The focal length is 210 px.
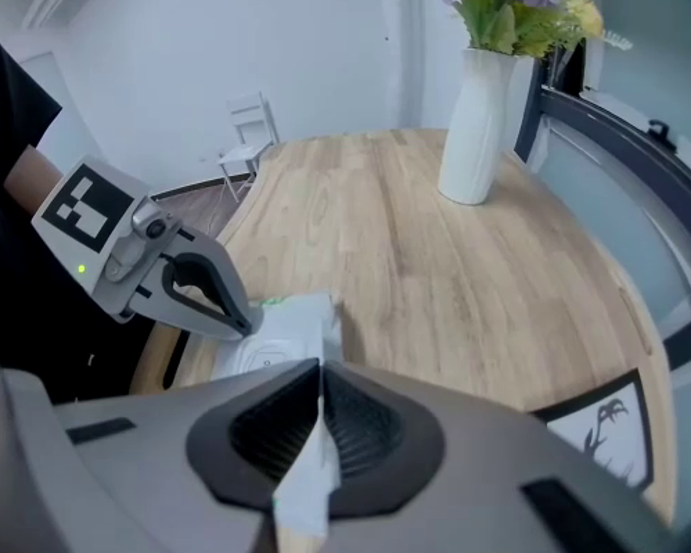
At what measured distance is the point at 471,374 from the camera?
0.182 meters

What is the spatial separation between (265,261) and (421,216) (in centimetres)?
25.2

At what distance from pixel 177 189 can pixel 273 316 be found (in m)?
3.022

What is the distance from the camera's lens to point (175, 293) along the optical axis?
0.463 ft

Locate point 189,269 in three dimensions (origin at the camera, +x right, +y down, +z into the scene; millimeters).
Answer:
(-144, -5, 163)

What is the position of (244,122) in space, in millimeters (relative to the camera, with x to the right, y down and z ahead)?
(-879, -1362, 1445)

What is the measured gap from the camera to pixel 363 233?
30.6 cm

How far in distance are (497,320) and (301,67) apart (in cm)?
193.4

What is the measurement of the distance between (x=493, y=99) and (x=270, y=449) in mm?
395

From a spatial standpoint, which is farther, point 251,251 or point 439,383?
point 251,251

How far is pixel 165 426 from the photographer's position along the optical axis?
38 millimetres

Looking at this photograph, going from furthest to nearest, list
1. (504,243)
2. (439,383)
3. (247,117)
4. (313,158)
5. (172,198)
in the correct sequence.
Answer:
(172,198), (247,117), (313,158), (504,243), (439,383)

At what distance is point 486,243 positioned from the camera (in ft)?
0.899

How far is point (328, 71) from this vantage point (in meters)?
1.156

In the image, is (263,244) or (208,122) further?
(208,122)

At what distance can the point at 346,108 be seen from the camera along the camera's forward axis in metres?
1.391

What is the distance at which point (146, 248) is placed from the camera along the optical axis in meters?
0.123

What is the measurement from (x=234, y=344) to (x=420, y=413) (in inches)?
6.66

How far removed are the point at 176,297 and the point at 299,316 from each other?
4.22 inches

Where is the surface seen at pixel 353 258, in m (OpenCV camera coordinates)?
(0.011, -0.024, 0.280)

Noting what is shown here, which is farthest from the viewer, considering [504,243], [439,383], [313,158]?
[313,158]

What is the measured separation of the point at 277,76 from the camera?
1181 mm

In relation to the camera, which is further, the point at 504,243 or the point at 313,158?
the point at 313,158
